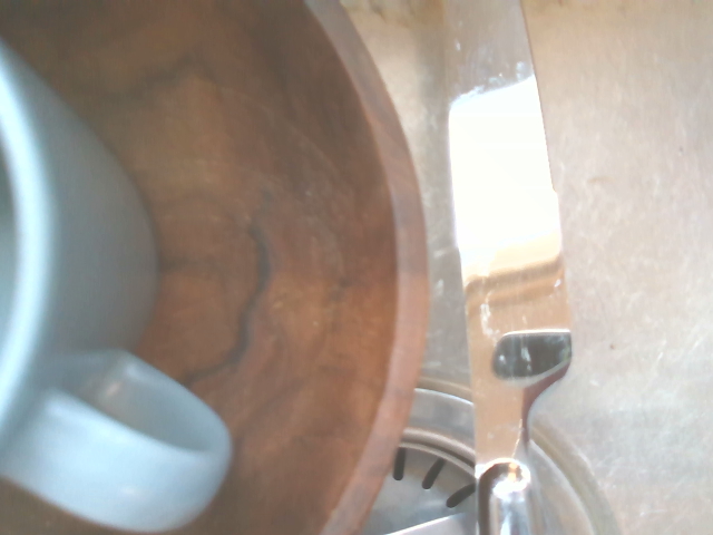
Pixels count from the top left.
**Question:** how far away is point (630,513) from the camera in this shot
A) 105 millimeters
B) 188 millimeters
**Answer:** B)

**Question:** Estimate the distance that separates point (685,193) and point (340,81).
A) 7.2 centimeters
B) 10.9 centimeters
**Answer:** B)

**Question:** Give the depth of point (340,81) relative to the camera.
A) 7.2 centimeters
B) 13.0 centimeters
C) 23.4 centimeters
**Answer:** B)

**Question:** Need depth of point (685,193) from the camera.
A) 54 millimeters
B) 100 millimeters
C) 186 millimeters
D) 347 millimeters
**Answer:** C)

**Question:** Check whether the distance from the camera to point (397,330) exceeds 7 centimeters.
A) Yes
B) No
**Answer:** A)

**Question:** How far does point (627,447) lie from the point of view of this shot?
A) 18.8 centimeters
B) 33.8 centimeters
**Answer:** A)

